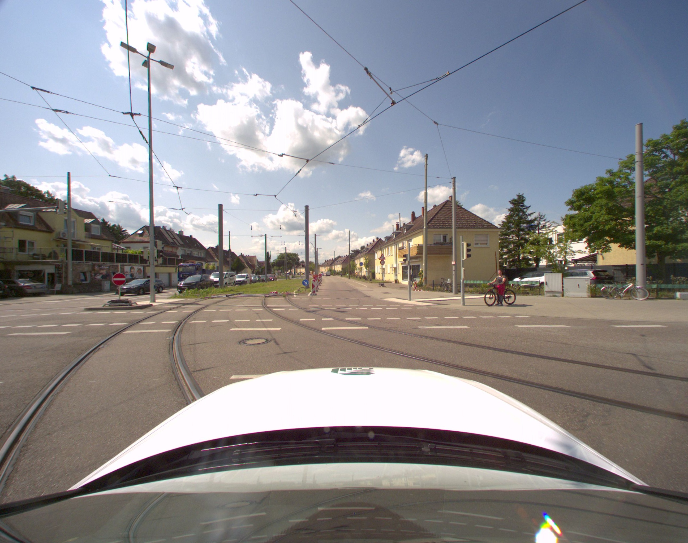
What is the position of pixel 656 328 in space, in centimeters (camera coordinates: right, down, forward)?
(854, 160, 714)

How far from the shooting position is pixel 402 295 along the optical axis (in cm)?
1896

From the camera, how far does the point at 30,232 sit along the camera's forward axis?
2578cm

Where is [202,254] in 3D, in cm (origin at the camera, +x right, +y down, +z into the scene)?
(-3603, -385, 6353)

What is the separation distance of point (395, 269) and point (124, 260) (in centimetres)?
3536

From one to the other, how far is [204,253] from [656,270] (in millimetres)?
72836

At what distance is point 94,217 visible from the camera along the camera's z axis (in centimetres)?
3489

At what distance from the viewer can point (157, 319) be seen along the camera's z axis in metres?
8.81

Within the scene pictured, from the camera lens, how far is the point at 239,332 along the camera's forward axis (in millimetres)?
6754

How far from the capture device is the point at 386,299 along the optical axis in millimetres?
16537

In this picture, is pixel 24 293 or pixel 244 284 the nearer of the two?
pixel 24 293

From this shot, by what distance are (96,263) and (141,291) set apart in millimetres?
8791

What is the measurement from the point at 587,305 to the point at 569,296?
3.64 m

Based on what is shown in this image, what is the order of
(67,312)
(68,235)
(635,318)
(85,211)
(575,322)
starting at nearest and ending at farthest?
1. (575,322)
2. (635,318)
3. (67,312)
4. (68,235)
5. (85,211)

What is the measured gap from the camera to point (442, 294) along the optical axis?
18.7 m

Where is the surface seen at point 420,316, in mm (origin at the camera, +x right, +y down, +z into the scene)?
(2538, 1656, 9182)

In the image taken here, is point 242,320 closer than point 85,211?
Yes

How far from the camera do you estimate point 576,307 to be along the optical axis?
37.3 ft

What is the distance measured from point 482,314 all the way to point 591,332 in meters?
3.66

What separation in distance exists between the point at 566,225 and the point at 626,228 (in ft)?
19.1

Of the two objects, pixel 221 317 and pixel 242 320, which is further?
pixel 221 317

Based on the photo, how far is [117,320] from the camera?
28.7 feet

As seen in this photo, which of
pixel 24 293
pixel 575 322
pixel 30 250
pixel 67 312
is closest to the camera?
pixel 575 322
